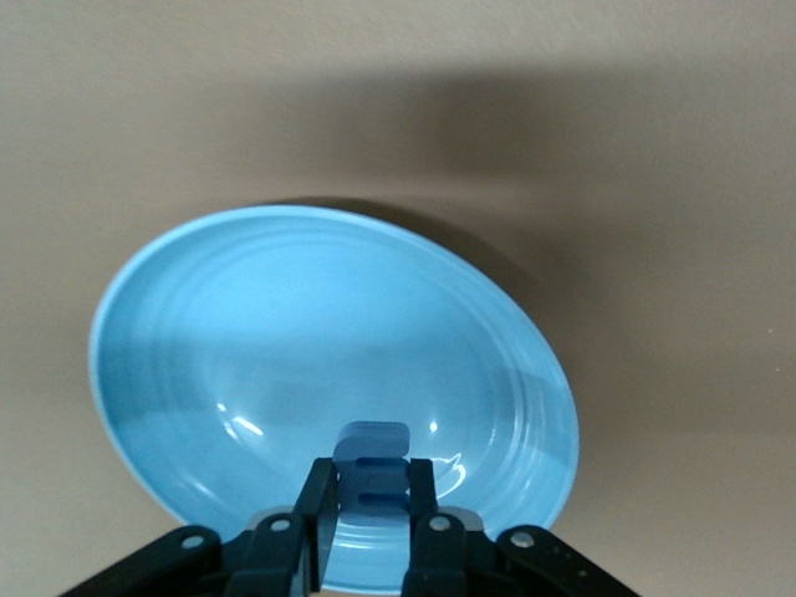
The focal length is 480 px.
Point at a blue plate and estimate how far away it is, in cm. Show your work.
Pixel: (269, 326)
Edges: (91, 373), (561, 371)
Size in the image = √((561 - 91)² + (373 - 371)²) = 470 px
Real size ≈ 18.0 cm
Depth = focal length × real size / size in the image = 480 × 18.0 / 470 = 18.4 cm
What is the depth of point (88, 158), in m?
0.18
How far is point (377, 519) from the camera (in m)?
0.15
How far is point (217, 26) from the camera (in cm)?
15.2
